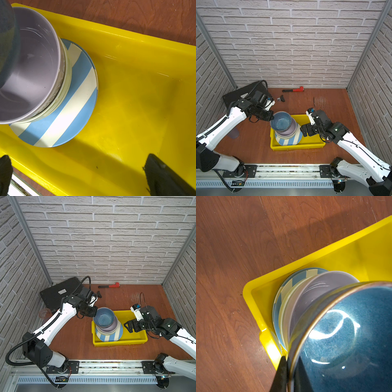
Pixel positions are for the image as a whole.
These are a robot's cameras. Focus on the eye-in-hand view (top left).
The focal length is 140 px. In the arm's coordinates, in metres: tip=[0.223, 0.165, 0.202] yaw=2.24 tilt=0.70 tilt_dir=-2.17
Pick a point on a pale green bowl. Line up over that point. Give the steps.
Pale green bowl: at (65, 83)
Going straight down, the gripper lands at: (99, 129)
Error right in the picture ≈ -0.039 m
Error up in the picture ≈ 0.072 m
Picture right, in the arm's axes = (cos(yaw), sin(yaw)) = (cos(2.24), sin(2.24)) = (-0.620, 0.784)
Picture up, in the arm's axes = (-sin(yaw), cos(yaw)) = (-0.784, -0.620)
Move = error right · picture right + error up · picture up = -0.039 · (-0.620, 0.784) + 0.072 · (-0.784, -0.620) = (-0.032, -0.075) m
New position = tip + move = (0.223, 0.165) + (-0.032, -0.075) = (0.191, 0.090) m
Distance to move = √((-0.032)² + (-0.075)²) = 0.082 m
Lined up already (within 0.02 m)? 0.082 ≥ 0.02, so no
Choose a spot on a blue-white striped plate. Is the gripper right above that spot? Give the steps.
Blue-white striped plate: at (59, 121)
Going straight down, the gripper lands at: (99, 129)
Error right in the picture ≈ -0.070 m
Error up in the picture ≈ 0.017 m
Picture right, in the arm's axes = (cos(yaw), sin(yaw)) = (cos(2.24), sin(2.24)) = (-0.620, 0.784)
Picture up, in the arm's axes = (-sin(yaw), cos(yaw)) = (-0.784, -0.620)
Move = error right · picture right + error up · picture up = -0.070 · (-0.620, 0.784) + 0.017 · (-0.784, -0.620) = (0.030, -0.065) m
New position = tip + move = (0.223, 0.165) + (0.030, -0.065) = (0.253, 0.100) m
Distance to move = √(0.030² + (-0.065)²) = 0.072 m
Lined up (within 0.02 m)? 0.072 ≥ 0.02, so no
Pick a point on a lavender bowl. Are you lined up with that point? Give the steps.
Lavender bowl: at (34, 70)
Going straight down, the gripper lands at: (99, 129)
Error right in the picture ≈ -0.099 m
Error up in the picture ≈ 0.097 m
Picture right, in the arm's axes = (cos(yaw), sin(yaw)) = (cos(2.24), sin(2.24)) = (-0.620, 0.784)
Picture up, in the arm's axes = (-sin(yaw), cos(yaw)) = (-0.784, -0.620)
Move = error right · picture right + error up · picture up = -0.099 · (-0.620, 0.784) + 0.097 · (-0.784, -0.620) = (-0.015, -0.138) m
New position = tip + move = (0.223, 0.165) + (-0.015, -0.138) = (0.208, 0.027) m
Distance to move = √((-0.015)² + (-0.138)²) = 0.139 m
Lined up (within 0.02 m)? 0.139 ≥ 0.02, so no
